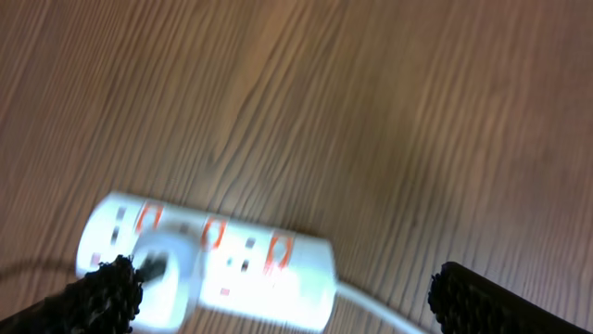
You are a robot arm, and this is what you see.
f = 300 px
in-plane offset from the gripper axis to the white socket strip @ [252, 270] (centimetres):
3.2 to the left, then 9.8 down
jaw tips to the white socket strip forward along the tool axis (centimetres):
10.5
